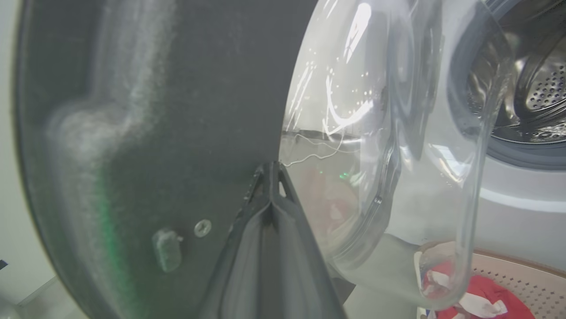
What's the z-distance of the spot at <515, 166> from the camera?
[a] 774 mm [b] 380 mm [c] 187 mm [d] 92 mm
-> [b] 380 mm
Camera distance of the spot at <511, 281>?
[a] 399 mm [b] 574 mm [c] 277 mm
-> [a] 399 mm
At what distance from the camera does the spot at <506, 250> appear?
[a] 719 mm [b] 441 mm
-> [b] 441 mm
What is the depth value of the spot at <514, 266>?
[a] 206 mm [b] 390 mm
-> [b] 390 mm
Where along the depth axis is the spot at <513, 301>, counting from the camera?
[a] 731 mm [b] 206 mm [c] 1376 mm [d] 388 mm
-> [d] 388 mm
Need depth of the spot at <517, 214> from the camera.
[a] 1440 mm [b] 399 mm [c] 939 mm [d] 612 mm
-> [b] 399 mm
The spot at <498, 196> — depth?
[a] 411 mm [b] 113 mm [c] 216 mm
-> [a] 411 mm
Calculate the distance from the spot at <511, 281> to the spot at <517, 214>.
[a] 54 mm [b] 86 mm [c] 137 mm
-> [c] 137 mm
